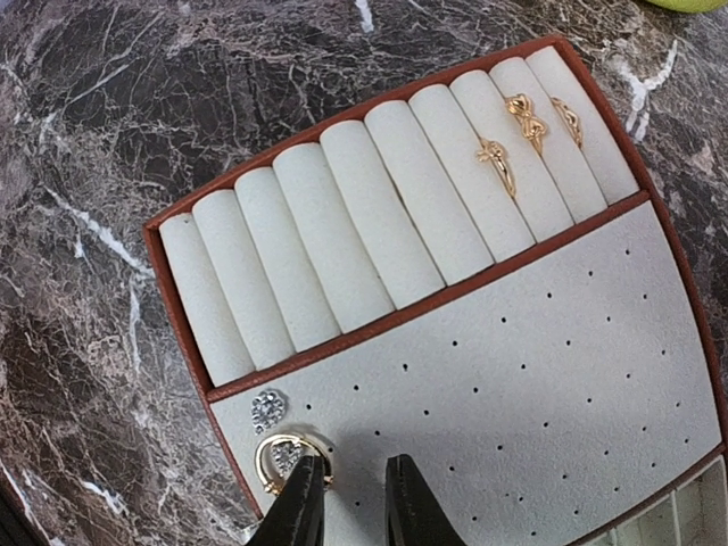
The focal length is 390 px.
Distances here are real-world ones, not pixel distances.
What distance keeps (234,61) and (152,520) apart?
202mm

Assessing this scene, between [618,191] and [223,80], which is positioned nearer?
[618,191]

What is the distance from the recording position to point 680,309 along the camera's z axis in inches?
3.52

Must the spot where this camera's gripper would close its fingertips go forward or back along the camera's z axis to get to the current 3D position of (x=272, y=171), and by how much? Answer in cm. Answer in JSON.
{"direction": "forward", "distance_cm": 2.0}

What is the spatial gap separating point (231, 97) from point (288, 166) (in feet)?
0.193

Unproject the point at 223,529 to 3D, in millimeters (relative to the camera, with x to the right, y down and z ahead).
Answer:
(-52, 103, 128)

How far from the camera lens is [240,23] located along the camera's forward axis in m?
0.145

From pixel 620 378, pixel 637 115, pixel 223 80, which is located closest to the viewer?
pixel 620 378

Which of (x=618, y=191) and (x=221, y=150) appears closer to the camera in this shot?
(x=618, y=191)

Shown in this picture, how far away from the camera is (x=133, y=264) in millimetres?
142

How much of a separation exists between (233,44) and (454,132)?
10.8 centimetres

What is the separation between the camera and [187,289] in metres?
0.114

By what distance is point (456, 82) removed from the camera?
0.349 feet

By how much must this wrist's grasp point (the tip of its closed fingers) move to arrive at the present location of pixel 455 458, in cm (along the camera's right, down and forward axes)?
(2.8, -0.1, 0.3)

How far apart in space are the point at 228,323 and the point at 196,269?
2.0 centimetres

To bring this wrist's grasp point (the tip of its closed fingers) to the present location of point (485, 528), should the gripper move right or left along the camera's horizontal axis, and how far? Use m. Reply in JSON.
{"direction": "right", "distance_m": 0.038}

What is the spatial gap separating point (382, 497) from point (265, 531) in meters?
0.047

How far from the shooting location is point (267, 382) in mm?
106

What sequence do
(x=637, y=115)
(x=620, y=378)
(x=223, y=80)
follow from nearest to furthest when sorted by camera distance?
(x=620, y=378)
(x=637, y=115)
(x=223, y=80)

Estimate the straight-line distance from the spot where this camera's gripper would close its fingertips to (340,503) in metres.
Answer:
0.016

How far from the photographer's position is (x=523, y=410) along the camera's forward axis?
9.5cm

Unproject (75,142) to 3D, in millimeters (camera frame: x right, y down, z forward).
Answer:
(-141, -66, 155)

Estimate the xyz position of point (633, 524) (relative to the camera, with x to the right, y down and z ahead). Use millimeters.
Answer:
(92, 83, 87)

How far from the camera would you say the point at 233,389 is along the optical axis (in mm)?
107

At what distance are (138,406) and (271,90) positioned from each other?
0.138 meters

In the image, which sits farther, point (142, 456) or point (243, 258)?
point (142, 456)

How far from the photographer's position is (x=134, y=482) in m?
0.135
